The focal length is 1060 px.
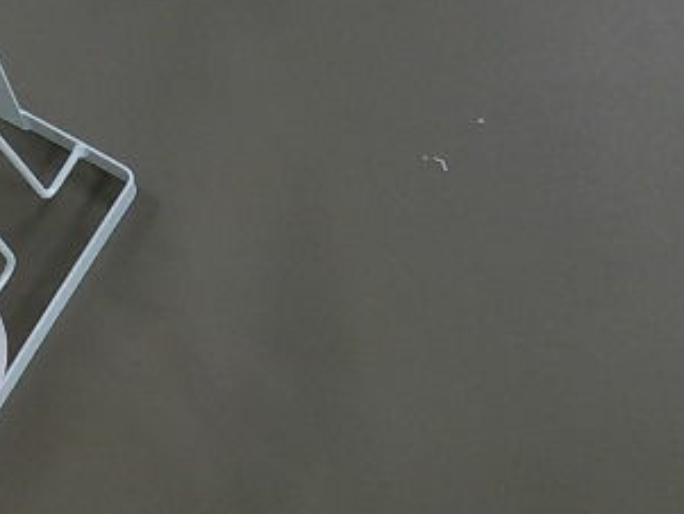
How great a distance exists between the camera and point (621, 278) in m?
0.45

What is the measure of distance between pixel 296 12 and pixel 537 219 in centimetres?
13.6

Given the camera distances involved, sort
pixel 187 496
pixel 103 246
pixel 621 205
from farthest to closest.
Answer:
pixel 621 205
pixel 103 246
pixel 187 496

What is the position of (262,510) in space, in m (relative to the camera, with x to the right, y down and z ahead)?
(-0.030, 0.098, 0.400)

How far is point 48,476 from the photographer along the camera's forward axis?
395 mm

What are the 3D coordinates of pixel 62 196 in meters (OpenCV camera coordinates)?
(-0.115, -0.025, 0.433)

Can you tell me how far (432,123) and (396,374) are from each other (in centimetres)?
11.0

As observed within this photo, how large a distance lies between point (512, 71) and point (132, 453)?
0.749 feet

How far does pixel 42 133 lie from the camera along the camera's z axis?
43.9 cm

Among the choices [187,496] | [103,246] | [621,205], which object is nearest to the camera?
[187,496]

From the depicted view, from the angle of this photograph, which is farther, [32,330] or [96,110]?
[96,110]

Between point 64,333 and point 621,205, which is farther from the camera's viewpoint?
point 621,205

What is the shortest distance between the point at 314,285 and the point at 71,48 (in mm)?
147

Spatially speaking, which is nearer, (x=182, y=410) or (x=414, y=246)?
(x=182, y=410)

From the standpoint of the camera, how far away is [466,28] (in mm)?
478

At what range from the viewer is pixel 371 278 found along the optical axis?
436 millimetres

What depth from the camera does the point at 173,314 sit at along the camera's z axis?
0.42m

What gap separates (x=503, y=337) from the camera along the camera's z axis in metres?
0.43

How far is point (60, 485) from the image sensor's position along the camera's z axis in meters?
0.40

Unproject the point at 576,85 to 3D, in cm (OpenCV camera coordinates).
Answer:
(9.8, -7.1, 47.4)

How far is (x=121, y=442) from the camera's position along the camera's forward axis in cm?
40.3

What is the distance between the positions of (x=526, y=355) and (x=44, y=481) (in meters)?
0.20

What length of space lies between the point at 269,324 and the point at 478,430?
0.304ft
